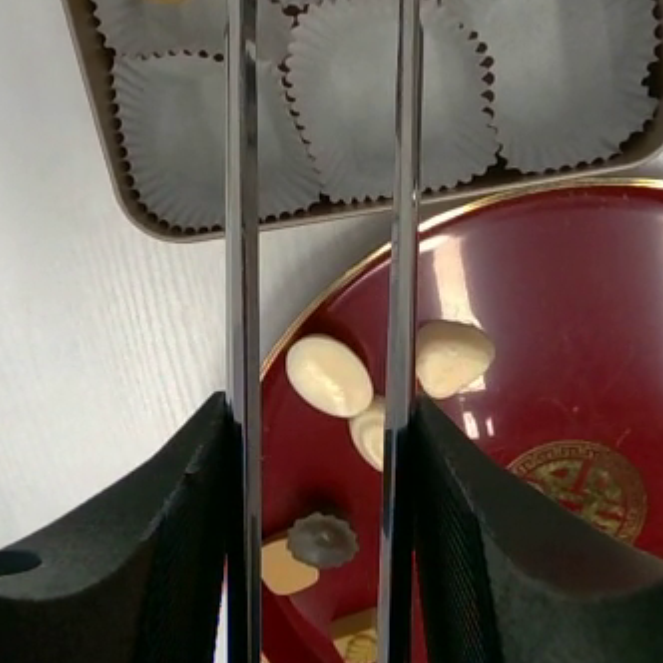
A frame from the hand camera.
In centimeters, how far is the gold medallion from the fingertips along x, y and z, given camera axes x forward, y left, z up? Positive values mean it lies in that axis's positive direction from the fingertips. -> (19.2, -11.4, -5.4)
